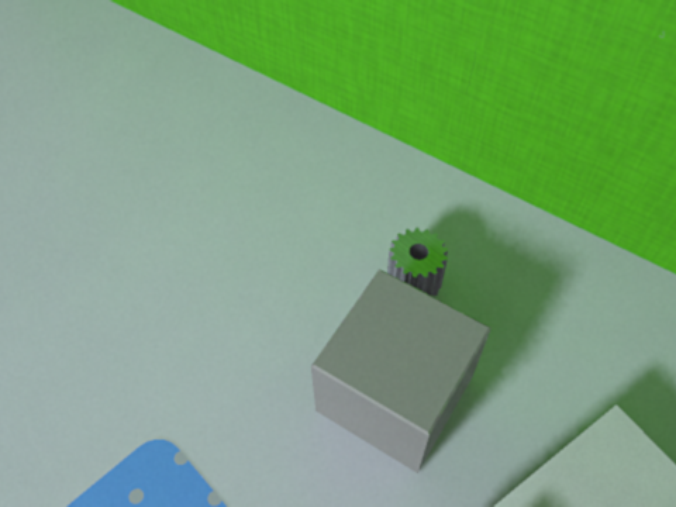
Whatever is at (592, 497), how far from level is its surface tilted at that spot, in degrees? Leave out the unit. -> 0
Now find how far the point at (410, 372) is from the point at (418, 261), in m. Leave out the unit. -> 0.06
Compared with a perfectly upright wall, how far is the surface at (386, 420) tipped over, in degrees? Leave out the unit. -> 0
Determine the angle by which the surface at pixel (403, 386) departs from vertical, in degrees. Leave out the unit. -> 90
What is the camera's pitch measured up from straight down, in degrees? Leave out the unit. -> 32
